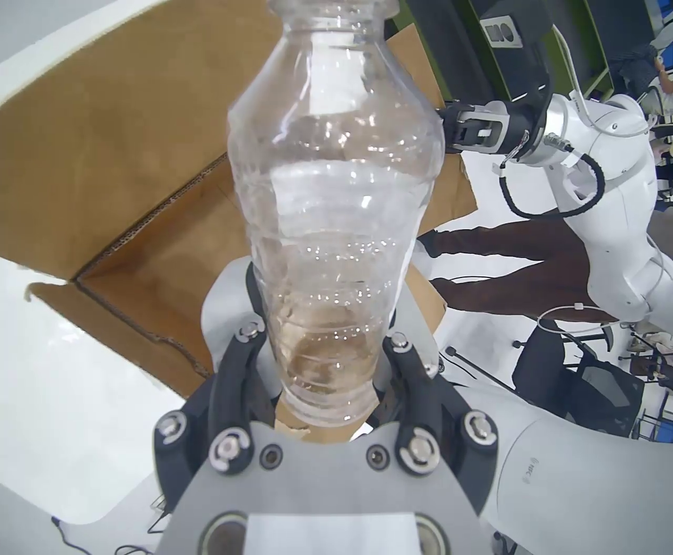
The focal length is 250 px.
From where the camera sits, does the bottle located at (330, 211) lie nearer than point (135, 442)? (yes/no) Yes
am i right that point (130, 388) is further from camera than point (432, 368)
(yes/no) Yes
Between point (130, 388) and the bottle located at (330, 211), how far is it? Roughly 18.9 inches
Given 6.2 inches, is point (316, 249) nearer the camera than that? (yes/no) Yes
